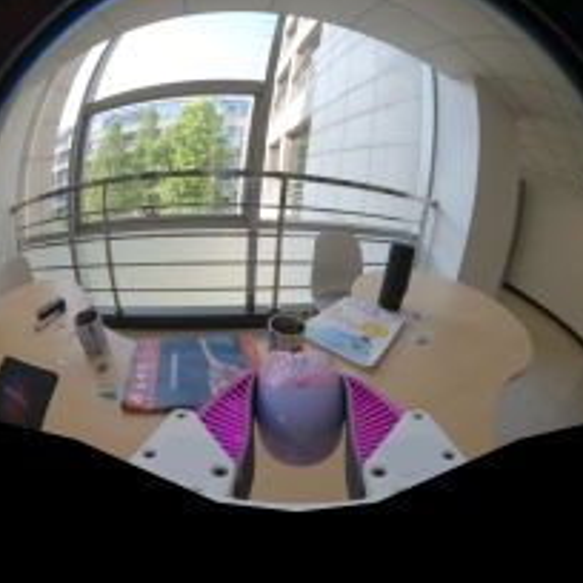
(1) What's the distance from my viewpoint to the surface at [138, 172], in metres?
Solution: 1.347 m.
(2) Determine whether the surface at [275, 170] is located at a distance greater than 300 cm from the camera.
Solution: No.
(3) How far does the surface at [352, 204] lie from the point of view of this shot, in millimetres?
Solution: 1817 mm.
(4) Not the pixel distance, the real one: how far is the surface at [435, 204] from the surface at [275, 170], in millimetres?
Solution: 1433 mm.
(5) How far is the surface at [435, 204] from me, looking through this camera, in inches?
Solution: 73.9 in.
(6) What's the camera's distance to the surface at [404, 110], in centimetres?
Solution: 185.3 cm.
